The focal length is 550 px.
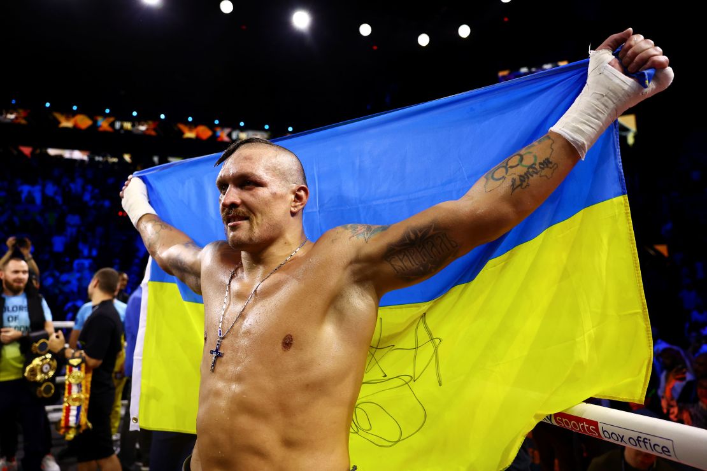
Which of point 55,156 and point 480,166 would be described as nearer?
point 480,166

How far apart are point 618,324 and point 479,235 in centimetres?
53

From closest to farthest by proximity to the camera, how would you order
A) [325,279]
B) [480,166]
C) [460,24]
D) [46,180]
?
[325,279]
[480,166]
[460,24]
[46,180]

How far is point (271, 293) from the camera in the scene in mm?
1600

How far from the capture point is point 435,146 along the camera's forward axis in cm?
196

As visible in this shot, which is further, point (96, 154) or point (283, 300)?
point (96, 154)

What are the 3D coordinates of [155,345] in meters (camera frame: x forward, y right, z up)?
(2.49, -0.90, -0.50)

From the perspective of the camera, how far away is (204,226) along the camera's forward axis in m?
2.49

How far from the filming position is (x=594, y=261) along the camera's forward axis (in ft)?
5.39

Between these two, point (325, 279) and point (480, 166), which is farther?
point (480, 166)

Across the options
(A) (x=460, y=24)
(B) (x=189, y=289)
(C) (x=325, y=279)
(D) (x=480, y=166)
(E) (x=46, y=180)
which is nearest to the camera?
(C) (x=325, y=279)

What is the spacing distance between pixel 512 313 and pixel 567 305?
17 centimetres

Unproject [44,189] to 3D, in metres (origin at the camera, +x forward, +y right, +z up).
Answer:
(10.05, -5.67, 0.85)

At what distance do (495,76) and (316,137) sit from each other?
5.74 meters

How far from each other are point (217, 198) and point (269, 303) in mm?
1052

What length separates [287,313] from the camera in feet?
4.98

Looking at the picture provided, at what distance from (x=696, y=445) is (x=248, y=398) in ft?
3.48

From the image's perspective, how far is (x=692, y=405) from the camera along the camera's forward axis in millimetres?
3787

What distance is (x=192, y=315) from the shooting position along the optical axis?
2436 mm

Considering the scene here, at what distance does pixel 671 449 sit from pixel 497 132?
1.06 meters

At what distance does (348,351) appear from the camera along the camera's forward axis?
1.50 metres

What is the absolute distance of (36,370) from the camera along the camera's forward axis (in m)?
3.79

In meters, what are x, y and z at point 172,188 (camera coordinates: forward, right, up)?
(2.64, -0.87, 0.23)
